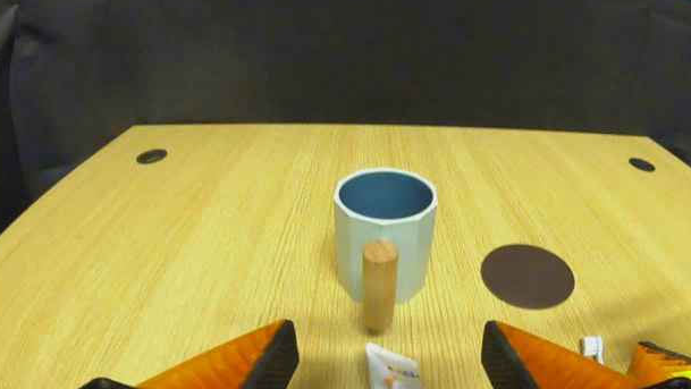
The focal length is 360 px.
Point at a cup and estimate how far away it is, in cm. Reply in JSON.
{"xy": [386, 200], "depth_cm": 32.0}
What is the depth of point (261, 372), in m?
0.098
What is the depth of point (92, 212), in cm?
36.9
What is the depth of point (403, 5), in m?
0.523
